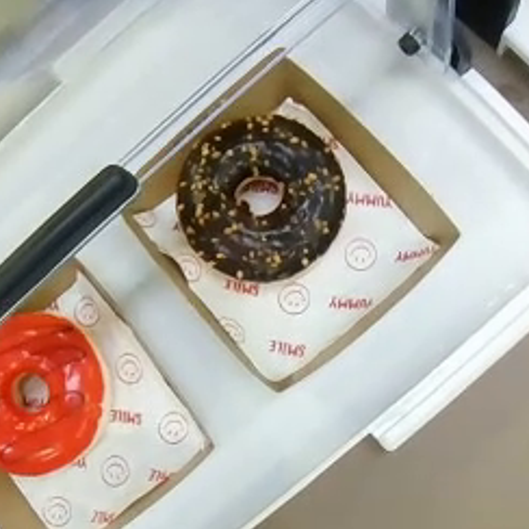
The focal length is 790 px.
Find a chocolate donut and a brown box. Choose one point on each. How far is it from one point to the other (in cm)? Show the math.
Chocolate donut: pixel (256, 157), depth: about 41.2 cm
Brown box: pixel (287, 81), depth: about 41.3 cm
Difference in the image plane: about 5.0 cm
Depth difference = 41.3 - 41.2 = 0.1 cm
Distance = sqrt(difference in the image plane^2 + depth difference^2) = sqrt(5.0^2 + 0.1^2) = 5.0 cm
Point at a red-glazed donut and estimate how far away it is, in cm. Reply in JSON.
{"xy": [31, 380], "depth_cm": 45.2}
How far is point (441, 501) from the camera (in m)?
0.417
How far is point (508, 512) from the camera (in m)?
0.407
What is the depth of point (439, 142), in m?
0.402
